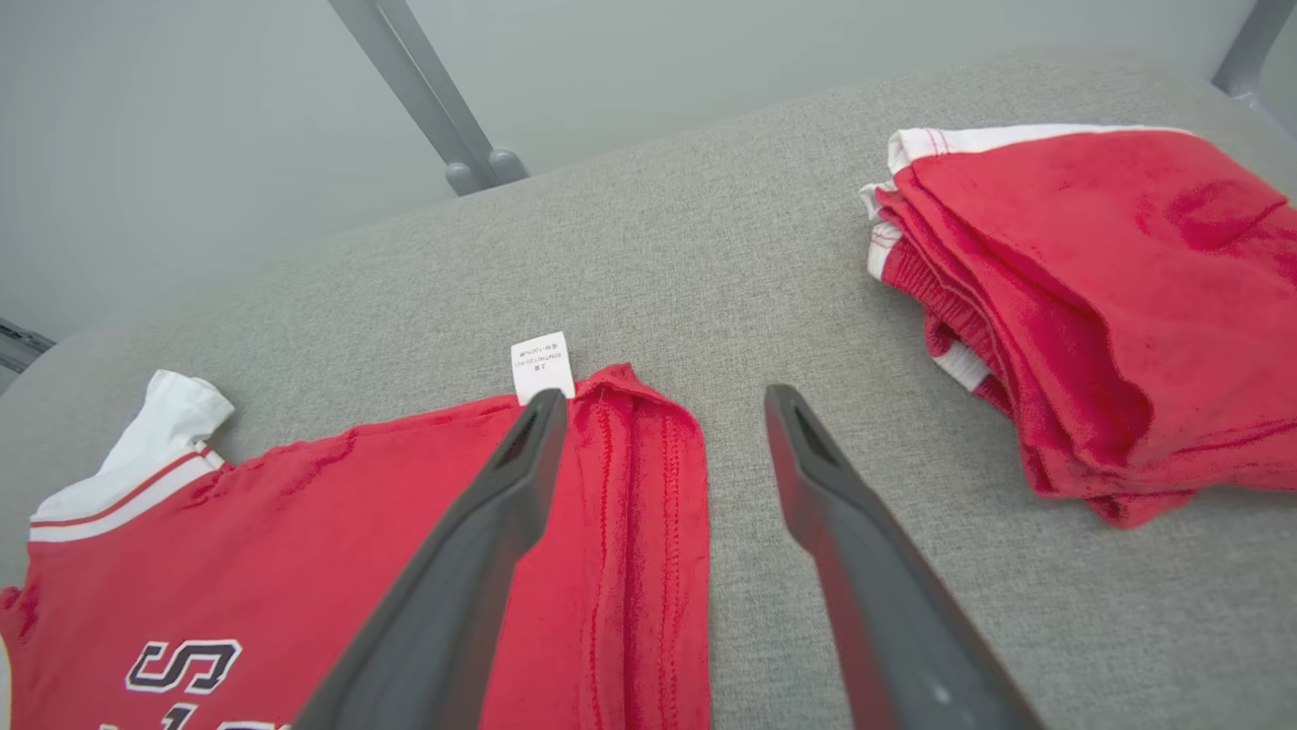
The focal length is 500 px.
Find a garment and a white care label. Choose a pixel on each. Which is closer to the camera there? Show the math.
Garment: at (1082, 241), depth ≈ 16.2 cm
White care label: at (542, 366), depth ≈ 23.5 cm
Depths: 16.2 < 23.5
Closer: garment
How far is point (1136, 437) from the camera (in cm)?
12.6
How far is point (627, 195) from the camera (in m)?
0.33
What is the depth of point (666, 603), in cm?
17.9
